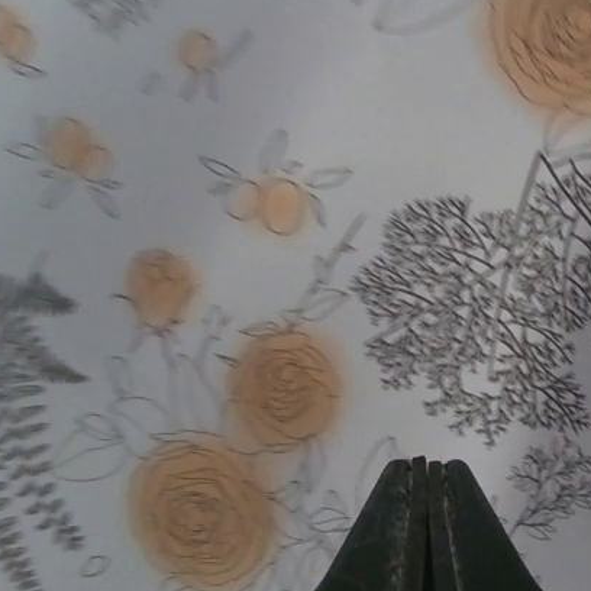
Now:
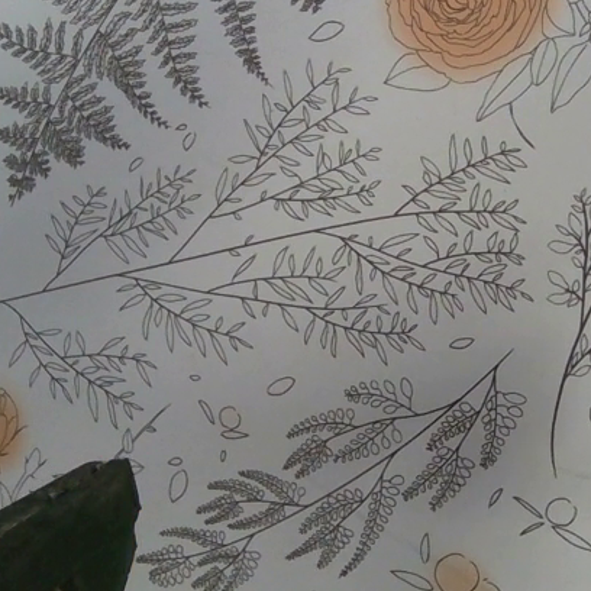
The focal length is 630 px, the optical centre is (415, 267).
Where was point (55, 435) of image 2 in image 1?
out of view
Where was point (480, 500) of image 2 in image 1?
out of view
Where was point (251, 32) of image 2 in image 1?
[31, 575]
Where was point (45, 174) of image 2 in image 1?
out of view
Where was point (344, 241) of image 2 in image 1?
out of view
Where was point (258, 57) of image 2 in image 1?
out of view
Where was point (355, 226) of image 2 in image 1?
out of view
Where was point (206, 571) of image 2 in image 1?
out of view
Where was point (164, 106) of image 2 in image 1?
out of view
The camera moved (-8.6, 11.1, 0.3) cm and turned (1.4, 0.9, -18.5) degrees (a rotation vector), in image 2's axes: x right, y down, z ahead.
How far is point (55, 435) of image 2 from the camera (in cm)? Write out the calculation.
In image 1: out of view, so can't triangulate
Depth by eye ≈ 17.1 cm
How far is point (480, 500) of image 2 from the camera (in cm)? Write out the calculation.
In image 1: out of view, so can't triangulate
Depth by eye ≈ 14.6 cm
